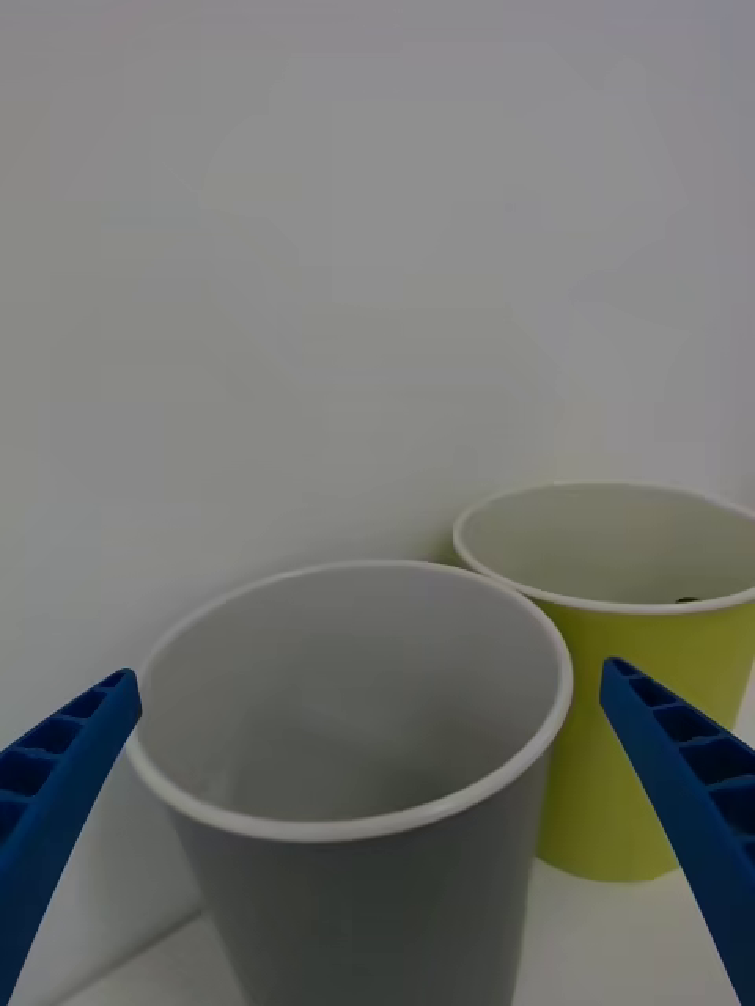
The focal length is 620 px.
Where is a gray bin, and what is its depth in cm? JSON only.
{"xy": [354, 753], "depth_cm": 40.4}
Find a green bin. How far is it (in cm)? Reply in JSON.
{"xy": [607, 758], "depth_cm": 37.4}
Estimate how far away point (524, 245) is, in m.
0.453
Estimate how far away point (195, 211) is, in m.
0.321
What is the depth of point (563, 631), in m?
0.341
